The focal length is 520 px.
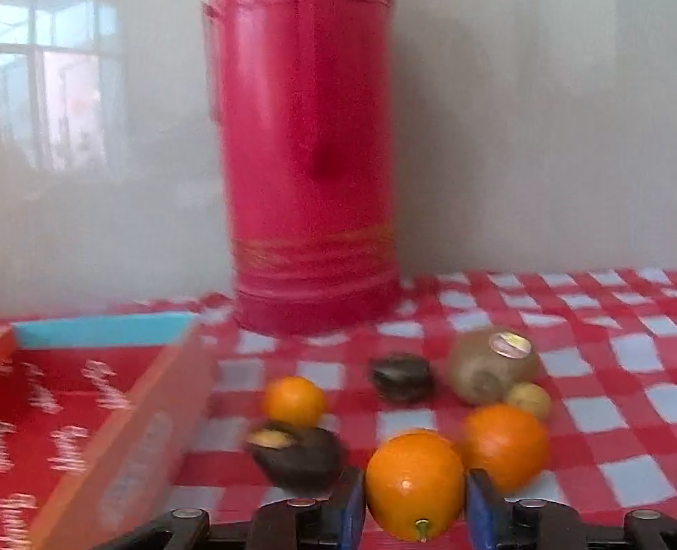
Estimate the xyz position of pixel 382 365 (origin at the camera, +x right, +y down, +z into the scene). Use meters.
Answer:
(0.025, 0.053, 0.301)

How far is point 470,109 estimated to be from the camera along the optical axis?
0.495 metres

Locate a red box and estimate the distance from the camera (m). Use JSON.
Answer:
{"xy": [1, 431], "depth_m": 0.299}

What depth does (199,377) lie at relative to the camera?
30.6 cm

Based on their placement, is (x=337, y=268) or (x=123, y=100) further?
(x=123, y=100)

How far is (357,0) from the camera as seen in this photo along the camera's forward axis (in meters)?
0.344

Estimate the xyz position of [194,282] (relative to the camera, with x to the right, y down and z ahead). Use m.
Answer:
(-0.161, 0.006, 0.565)

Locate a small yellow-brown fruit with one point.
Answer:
(529,398)

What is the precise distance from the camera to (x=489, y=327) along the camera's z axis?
297mm

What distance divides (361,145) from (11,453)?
12.83 inches

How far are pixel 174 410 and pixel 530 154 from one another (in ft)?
1.381

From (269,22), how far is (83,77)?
0.298 meters

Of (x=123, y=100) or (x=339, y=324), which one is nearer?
(x=339, y=324)

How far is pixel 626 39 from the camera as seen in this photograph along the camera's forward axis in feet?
1.495

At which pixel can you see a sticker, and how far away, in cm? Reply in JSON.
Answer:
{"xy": [513, 345], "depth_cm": 27.5}

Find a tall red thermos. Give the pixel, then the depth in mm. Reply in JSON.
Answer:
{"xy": [308, 154], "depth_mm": 354}

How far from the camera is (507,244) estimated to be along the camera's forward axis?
0.529 m

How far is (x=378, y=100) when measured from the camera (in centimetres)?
38.5

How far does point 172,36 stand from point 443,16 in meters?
0.278

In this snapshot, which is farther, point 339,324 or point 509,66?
point 509,66

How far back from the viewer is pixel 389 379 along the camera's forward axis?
29.4 centimetres
